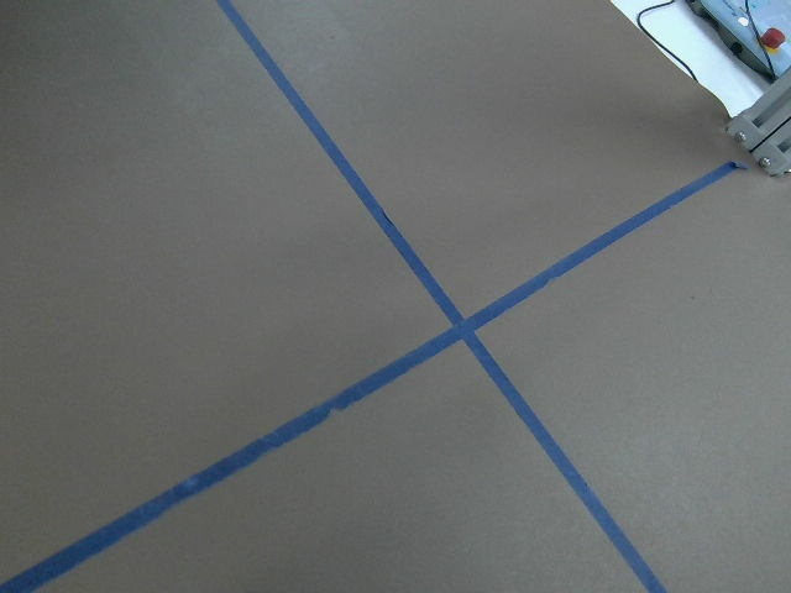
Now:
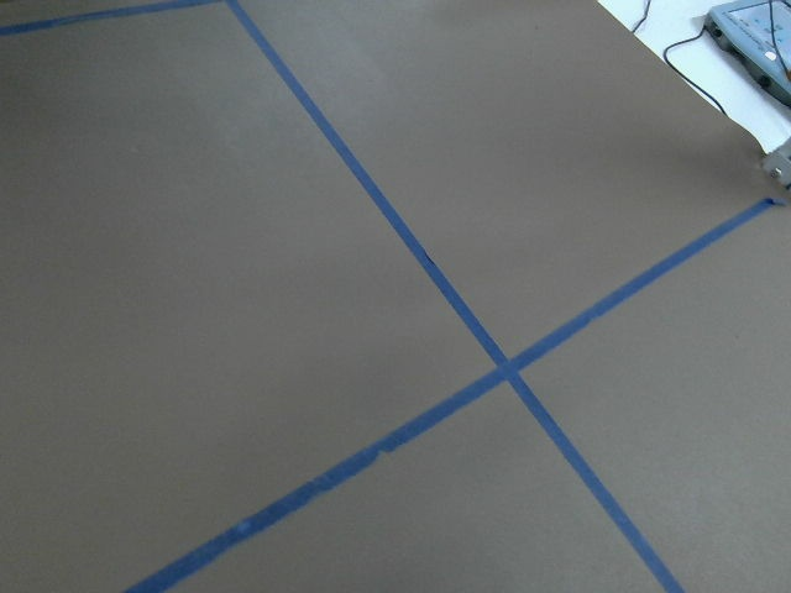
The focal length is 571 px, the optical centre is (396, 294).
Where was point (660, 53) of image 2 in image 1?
[633, 17]
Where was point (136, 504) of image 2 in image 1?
[82, 461]
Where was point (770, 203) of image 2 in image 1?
[733, 166]
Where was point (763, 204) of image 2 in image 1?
[725, 168]
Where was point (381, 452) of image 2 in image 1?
[333, 410]
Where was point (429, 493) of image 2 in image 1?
[381, 449]
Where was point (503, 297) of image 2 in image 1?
[461, 257]
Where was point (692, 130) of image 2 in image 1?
[658, 93]
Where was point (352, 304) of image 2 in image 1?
[308, 263]
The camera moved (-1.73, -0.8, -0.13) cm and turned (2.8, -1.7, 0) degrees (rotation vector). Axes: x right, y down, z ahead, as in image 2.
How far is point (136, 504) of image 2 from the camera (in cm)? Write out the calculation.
Match in image 1: (82, 461)
Lens distortion: small
Corrected for the turn = (82, 461) rotated by (-2.8, 1.7, 0) degrees = (99, 489)
Disparity in x = 99 − 136 = -37 px
Pixels from centre = 99 − 396 = -297 px
Depth = (focal length × move right − pixels from centre × move ahead) ÷ disparity = (571 × (-1.73) − (-297) × (-0.13)) ÷ (-37) = (-987.83 − 38.61) ÷ (-37) = -1026.44 ÷ (-37) = 27.7 cm
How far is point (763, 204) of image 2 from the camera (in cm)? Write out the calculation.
Match in image 1: (725, 168)
Lens distortion: small
Corrected for the turn = (725, 168) rotated by (-2.8, 1.7, 0) degrees = (745, 195)
Disparity in x = 745 − 763 = -18 px
Pixels from centre = 745 − 396 = 349 px
Depth = (focal length × move right − pixels from centre × move ahead) ÷ disparity = (571 × (-1.73) − 349 × (-0.13)) ÷ (-18) = (-987.83 − (-45.37)) ÷ (-18) = -942.46 ÷ (-18) = 52.4 cm
